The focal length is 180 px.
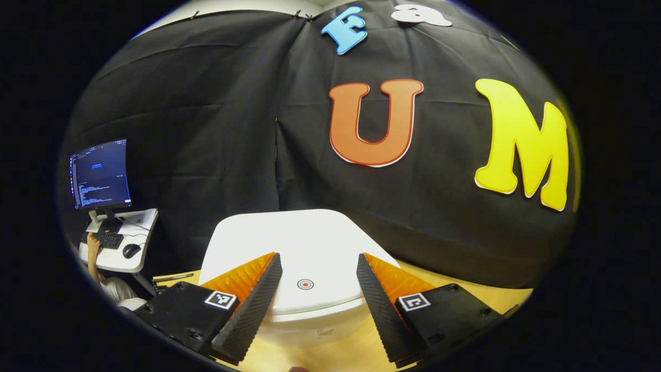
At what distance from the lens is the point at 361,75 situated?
0.445 metres

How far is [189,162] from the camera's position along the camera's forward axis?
55.7 cm

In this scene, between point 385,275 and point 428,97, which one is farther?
point 428,97

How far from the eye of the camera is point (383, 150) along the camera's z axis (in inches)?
17.39

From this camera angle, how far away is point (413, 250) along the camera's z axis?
1.455ft

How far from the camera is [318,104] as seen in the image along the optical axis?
0.577m

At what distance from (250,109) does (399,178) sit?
66.4cm

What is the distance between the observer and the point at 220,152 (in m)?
0.619

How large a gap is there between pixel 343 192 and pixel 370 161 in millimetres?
148

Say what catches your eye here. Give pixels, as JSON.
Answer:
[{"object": "white garbage bin", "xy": [304, 249]}, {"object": "wooden desktop", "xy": [327, 353]}]

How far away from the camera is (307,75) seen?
584 mm

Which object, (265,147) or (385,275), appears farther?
(265,147)

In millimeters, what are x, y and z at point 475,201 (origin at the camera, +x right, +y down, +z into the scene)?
(331, 38, 294)

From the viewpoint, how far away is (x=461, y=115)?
0.286 meters

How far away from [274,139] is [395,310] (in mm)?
790

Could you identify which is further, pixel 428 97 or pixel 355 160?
pixel 355 160

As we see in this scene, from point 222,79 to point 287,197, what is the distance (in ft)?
2.279

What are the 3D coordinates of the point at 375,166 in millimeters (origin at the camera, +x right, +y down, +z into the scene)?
(123, -62, 464)
